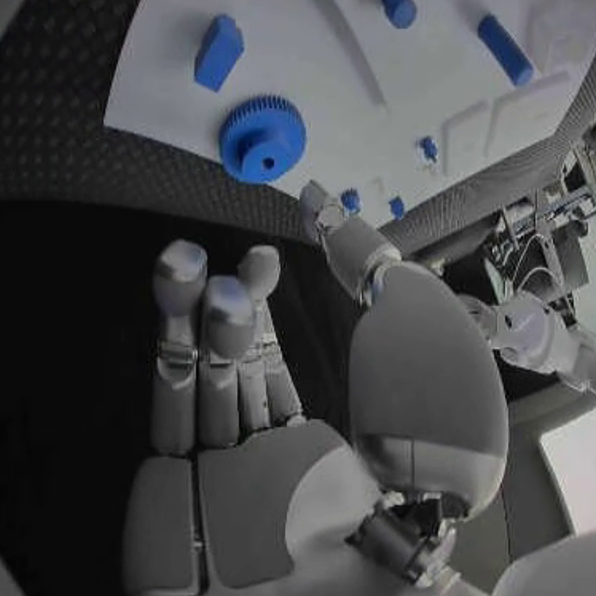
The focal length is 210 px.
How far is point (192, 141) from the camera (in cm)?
11.6
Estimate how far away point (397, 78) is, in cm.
10.4
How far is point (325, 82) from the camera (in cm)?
10.8
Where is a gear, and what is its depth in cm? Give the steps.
Position in the image: (263, 137)
Edge pixels: (262, 98), (262, 184)
Size in the image = 184 - 98 = 86 px
Real size ≈ 4.9 cm
Depth = focal length * real size / size in the image = 210 * 4.9 / 86 = 12.0 cm
